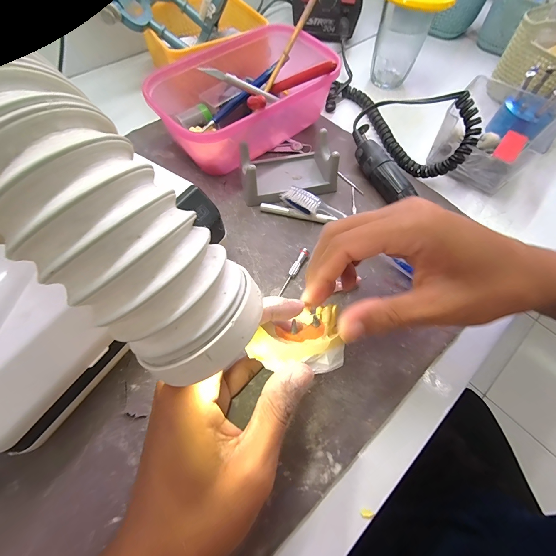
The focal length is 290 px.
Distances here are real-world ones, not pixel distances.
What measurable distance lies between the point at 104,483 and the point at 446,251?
9.54 inches

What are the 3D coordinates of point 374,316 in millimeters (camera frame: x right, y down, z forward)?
(52, 21, 154)

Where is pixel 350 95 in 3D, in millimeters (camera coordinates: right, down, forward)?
(98, -248, 390)

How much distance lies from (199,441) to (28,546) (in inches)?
5.47

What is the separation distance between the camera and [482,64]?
17.99 inches

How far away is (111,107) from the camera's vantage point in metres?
0.383

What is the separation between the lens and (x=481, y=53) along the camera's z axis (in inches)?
18.39

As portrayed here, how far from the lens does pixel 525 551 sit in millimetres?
319

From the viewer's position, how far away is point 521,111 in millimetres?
326

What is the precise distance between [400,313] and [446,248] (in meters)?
0.040

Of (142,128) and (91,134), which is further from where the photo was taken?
(142,128)

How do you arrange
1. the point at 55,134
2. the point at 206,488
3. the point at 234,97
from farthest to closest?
1. the point at 234,97
2. the point at 206,488
3. the point at 55,134

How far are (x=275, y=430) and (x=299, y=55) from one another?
0.392 m

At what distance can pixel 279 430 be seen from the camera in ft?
0.470

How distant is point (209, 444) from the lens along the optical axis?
132 millimetres

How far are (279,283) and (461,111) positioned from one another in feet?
0.825

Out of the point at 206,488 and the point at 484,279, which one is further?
the point at 484,279

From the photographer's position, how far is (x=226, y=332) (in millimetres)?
115

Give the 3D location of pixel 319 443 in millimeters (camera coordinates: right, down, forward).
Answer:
(28, 113, 195)

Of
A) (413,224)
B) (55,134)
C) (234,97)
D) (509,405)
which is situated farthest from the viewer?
(509,405)

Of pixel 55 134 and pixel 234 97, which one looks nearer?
pixel 55 134

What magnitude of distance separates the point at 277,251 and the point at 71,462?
213 millimetres

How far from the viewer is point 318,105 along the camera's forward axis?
0.346m
